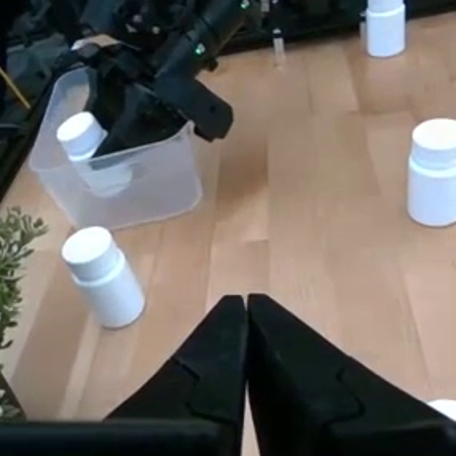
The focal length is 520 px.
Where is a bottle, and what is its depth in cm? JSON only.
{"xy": [439, 158], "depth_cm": 34.3}
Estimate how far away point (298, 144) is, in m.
0.502
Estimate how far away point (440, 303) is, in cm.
33.1
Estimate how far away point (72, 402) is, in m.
0.344
